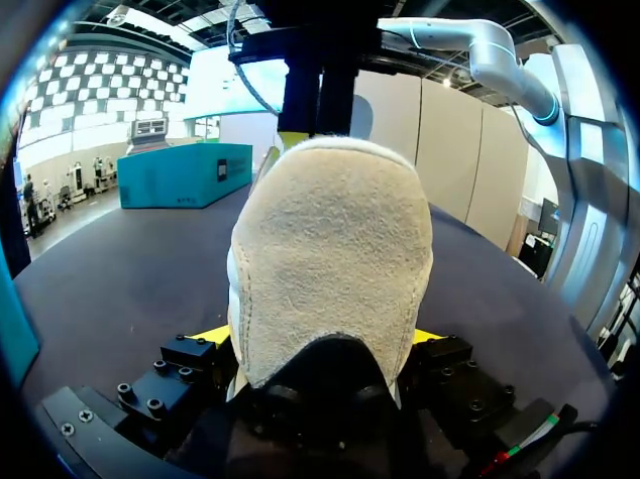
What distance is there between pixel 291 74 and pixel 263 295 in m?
0.139

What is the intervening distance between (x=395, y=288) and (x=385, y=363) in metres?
0.027

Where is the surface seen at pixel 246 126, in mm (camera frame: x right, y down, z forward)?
(-880, -1376, 2225)

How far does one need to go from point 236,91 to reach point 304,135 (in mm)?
1608

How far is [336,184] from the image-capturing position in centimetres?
5.7

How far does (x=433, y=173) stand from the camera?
198.8 centimetres

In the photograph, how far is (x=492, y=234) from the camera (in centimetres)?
210.2

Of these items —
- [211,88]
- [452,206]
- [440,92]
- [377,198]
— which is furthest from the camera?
[452,206]

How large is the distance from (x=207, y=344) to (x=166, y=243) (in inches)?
9.77

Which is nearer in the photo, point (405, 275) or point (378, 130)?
point (405, 275)

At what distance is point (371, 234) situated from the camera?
61 mm

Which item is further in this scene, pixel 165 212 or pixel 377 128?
pixel 377 128

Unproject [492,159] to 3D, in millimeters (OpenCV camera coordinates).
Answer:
(2010, -948, 1761)

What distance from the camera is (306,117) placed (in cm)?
12.2

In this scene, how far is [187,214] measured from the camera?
367 mm

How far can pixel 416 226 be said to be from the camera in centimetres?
6.3

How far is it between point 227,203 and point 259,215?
43.7 centimetres

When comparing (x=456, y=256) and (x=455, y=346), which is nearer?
(x=455, y=346)

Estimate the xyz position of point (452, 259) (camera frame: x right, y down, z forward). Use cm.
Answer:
(19.8, 2.9, 27.4)

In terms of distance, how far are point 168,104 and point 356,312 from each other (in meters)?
4.866

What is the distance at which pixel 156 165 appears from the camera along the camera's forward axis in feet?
1.167

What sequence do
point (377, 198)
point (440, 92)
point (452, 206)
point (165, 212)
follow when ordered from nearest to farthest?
point (377, 198) < point (165, 212) < point (440, 92) < point (452, 206)

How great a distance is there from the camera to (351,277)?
0.200 ft
